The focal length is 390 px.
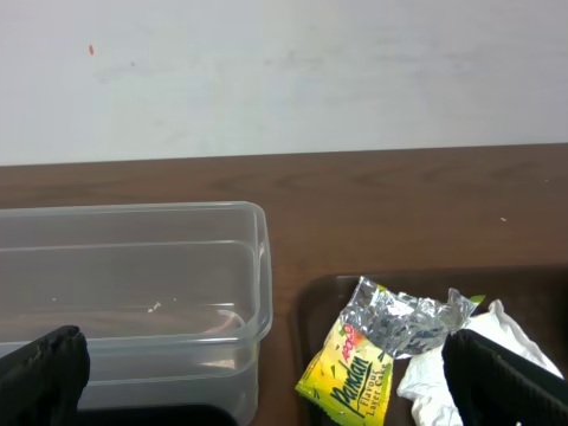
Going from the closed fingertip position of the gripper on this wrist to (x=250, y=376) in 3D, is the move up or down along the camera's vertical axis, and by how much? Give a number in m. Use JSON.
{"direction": "down", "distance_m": 0.061}

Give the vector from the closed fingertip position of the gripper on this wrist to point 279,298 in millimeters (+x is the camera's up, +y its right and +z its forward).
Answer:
(-42, 2, 244)

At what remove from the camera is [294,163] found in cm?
58.1

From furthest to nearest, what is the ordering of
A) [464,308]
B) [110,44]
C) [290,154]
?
[290,154]
[110,44]
[464,308]

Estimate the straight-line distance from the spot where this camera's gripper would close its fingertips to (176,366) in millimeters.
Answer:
140

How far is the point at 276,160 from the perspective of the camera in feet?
1.935

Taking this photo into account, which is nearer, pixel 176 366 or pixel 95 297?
pixel 176 366

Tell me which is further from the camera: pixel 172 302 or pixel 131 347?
pixel 172 302

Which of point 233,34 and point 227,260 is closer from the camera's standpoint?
point 227,260

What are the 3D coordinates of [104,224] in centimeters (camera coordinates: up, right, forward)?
(-0.9, -13.7, 28.7)

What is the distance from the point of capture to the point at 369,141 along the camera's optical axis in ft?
2.030

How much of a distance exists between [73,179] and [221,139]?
22.6 centimetres

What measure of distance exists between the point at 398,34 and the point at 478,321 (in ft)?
1.359

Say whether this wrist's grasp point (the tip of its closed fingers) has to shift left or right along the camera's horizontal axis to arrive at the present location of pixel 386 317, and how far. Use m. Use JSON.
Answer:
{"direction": "right", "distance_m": 0.083}

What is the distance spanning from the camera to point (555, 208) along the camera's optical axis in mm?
464

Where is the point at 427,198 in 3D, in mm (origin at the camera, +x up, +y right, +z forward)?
(18, 179, 489)

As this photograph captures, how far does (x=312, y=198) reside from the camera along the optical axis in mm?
492

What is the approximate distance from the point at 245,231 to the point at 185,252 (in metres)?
0.055

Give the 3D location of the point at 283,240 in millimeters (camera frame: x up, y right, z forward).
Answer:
(-30, -1, 413)

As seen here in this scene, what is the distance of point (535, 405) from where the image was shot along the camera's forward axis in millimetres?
67

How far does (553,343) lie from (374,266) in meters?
0.148

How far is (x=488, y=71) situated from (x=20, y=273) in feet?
2.107

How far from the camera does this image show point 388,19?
20.96 inches

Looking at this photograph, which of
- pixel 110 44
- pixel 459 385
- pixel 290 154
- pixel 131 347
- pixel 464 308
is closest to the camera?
pixel 459 385

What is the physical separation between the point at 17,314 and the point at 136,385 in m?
0.171

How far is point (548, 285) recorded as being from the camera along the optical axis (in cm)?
34.9

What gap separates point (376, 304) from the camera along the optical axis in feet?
0.995
